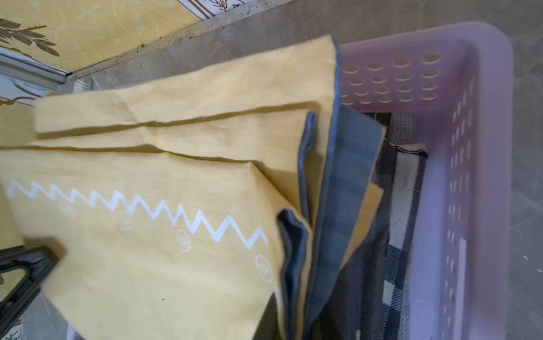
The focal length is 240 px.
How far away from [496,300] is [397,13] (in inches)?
8.41

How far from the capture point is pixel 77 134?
0.522 ft

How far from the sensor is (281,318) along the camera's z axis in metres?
0.07

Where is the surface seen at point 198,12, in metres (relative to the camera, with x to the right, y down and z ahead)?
(-0.103, -0.211, 0.350)

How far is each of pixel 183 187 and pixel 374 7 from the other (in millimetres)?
227

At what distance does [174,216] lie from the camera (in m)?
0.13

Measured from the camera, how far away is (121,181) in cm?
13.8

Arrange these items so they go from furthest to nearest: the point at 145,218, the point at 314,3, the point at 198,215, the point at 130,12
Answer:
the point at 130,12, the point at 314,3, the point at 145,218, the point at 198,215

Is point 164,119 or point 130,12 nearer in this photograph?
point 164,119

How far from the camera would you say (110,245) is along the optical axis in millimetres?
164

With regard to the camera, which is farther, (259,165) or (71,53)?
(71,53)

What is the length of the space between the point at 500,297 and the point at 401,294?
6.7 centimetres

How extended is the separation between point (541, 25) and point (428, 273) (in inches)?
7.05

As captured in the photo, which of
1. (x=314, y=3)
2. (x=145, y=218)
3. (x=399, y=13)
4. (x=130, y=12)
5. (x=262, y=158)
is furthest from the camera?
(x=130, y=12)

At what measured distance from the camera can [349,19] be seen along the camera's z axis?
0.23 meters

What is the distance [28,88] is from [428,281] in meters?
0.83

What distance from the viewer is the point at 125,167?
13.4cm

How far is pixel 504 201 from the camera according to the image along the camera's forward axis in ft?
0.29

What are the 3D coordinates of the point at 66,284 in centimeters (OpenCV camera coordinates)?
(-16.1, 8.4, 20.3)

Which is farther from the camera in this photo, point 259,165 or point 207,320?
point 207,320

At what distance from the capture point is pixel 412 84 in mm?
146

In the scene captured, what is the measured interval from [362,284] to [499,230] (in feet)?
0.28

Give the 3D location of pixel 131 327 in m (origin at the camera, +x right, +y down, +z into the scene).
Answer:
(-0.095, 0.100, 0.172)
